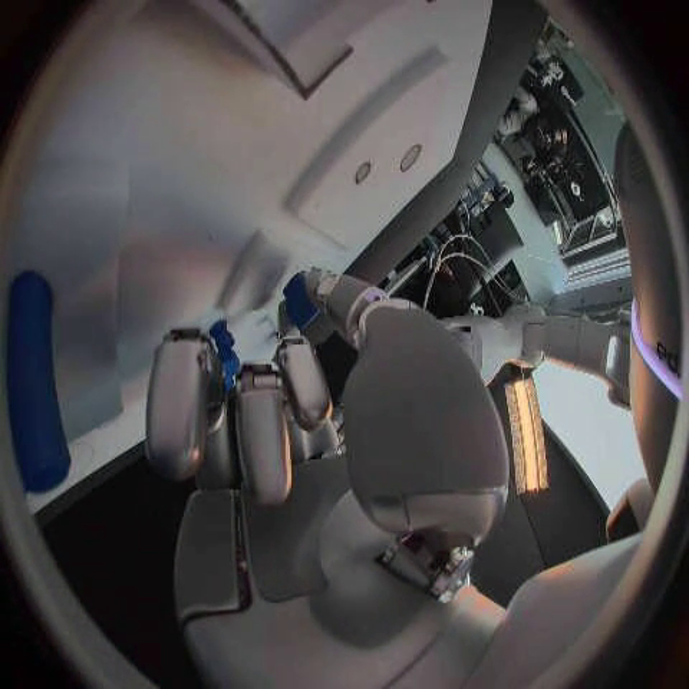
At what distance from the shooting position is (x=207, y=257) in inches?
3.07

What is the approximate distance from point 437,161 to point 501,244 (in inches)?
55.25

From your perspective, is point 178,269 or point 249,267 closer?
point 178,269

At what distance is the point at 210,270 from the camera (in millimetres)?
85

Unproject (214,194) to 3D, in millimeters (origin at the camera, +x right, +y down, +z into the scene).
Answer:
(-49, -47, 58)

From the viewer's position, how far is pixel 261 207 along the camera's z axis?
0.082 meters

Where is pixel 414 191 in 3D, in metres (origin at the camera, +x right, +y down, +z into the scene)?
(0.084, -0.137, 0.181)

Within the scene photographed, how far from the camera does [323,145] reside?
7.6 cm

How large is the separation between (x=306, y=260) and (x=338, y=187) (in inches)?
2.36

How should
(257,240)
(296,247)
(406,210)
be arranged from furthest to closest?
(406,210) → (296,247) → (257,240)

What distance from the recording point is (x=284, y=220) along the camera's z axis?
0.329 feet

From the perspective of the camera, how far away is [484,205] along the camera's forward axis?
102.1cm

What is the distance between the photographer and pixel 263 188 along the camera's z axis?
74 mm

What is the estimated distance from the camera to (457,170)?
0.739 ft

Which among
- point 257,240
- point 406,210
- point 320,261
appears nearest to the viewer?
point 257,240

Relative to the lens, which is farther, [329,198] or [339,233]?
[339,233]

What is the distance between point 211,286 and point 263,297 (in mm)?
49

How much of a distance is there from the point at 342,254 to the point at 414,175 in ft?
0.318

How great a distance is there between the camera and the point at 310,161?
0.079 meters

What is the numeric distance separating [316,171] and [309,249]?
60 mm

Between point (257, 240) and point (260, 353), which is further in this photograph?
point (260, 353)

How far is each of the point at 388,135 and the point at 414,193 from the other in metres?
0.125

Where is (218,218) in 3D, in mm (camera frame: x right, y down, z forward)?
(-52, -44, 68)
